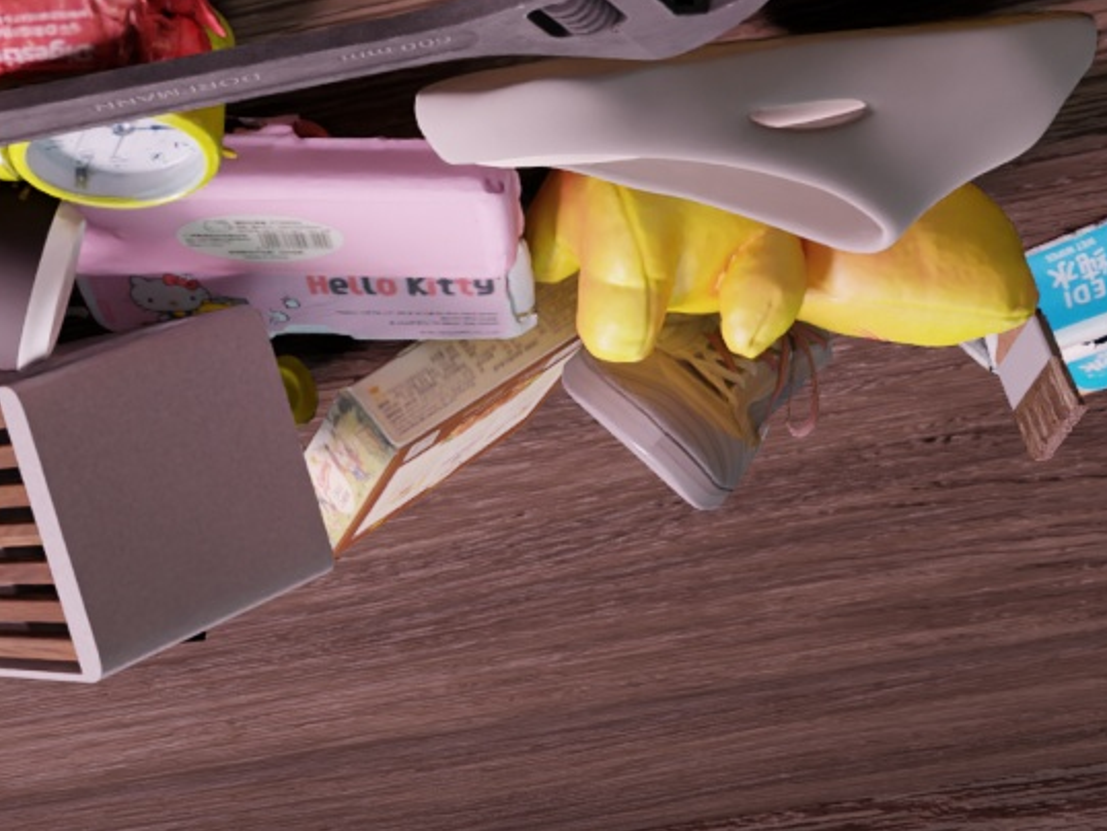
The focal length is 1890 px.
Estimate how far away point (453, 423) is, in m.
0.890
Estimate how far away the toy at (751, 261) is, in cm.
79.1
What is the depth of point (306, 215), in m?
0.761
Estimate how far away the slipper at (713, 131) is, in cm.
66.6
